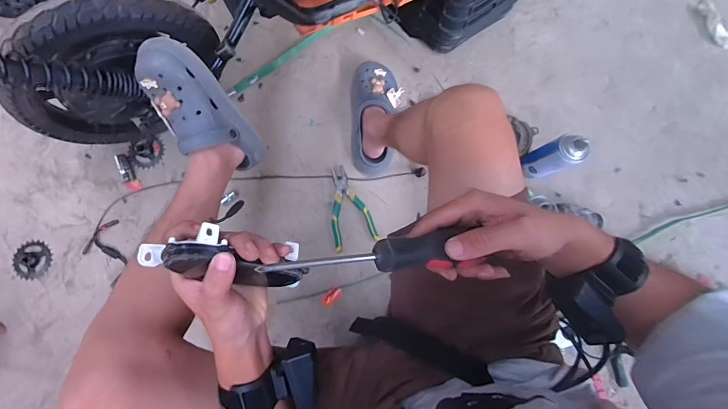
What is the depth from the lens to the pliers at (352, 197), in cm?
87.7
